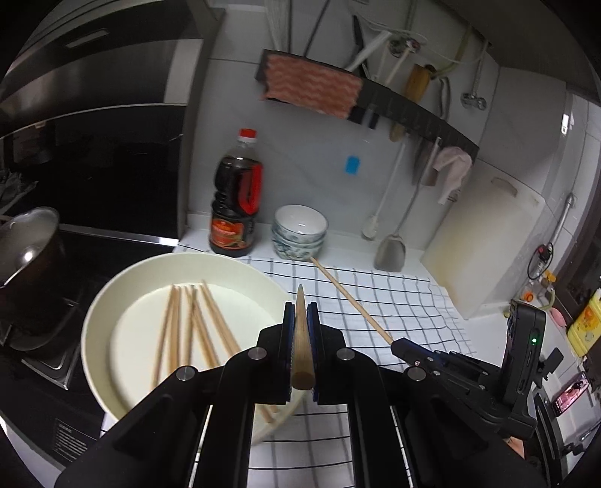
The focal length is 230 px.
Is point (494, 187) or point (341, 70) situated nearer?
point (341, 70)

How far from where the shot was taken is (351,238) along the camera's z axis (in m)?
0.63

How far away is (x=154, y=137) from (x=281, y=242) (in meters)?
0.34

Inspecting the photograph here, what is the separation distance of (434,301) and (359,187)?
14.26 inches

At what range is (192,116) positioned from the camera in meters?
0.36

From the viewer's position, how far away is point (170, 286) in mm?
330

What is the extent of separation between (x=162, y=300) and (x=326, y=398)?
1.087 feet

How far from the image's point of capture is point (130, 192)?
0.38m

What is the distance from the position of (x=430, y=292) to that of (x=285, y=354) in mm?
596

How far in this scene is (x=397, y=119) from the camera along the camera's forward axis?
40.0cm

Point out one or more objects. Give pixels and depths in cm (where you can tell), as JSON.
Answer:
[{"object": "soy sauce bottle", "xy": [235, 210], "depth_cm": 42.6}, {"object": "pot", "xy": [27, 244]}, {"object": "utensil rail", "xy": [412, 109], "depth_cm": 38.8}, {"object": "metal spatula", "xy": [392, 248], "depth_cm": 55.8}, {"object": "white cutting board", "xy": [484, 240], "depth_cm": 47.8}]

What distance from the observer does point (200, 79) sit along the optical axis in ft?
1.05

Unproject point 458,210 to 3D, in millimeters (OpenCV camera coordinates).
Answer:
(479, -123, 574)

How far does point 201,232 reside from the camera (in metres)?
0.52

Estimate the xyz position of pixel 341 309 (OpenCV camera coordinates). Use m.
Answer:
(0.080, 0.114, 0.440)

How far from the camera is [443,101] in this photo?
39.2cm

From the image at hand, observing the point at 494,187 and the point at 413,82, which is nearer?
the point at 413,82

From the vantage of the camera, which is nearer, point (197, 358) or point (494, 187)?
point (197, 358)
